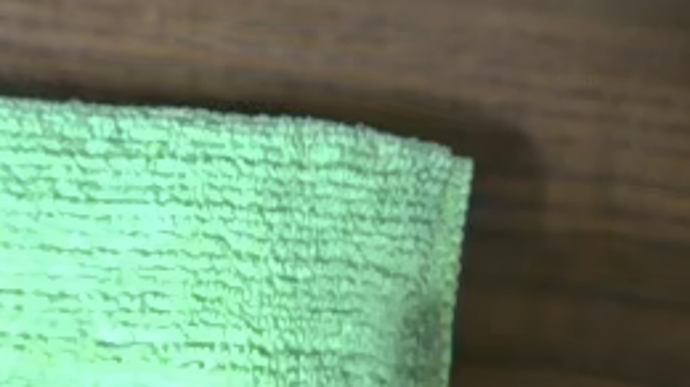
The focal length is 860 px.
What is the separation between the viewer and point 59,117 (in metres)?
0.14

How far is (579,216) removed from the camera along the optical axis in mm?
169

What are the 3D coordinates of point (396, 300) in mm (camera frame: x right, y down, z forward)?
(8, 16, 127)

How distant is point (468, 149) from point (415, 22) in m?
0.03

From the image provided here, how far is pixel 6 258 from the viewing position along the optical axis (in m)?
0.14

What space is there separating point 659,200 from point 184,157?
93 millimetres

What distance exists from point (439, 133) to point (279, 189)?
5.3cm

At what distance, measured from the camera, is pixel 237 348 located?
0.13 metres

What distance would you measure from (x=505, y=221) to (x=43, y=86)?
101mm

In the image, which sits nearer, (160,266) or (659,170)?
(160,266)

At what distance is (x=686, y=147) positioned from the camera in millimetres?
171

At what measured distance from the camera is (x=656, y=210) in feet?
0.55

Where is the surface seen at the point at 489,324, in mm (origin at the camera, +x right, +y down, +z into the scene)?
(28, 25, 163)

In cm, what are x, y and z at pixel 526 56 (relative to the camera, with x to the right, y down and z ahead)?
(3.9, -2.9, 18.0)

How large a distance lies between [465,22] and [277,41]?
0.134ft

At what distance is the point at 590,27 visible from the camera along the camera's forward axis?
18.1 centimetres

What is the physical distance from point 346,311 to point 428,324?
0.01 m

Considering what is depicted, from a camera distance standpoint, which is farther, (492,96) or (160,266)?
(492,96)

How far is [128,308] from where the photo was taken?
0.447ft

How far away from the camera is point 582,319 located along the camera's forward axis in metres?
0.16
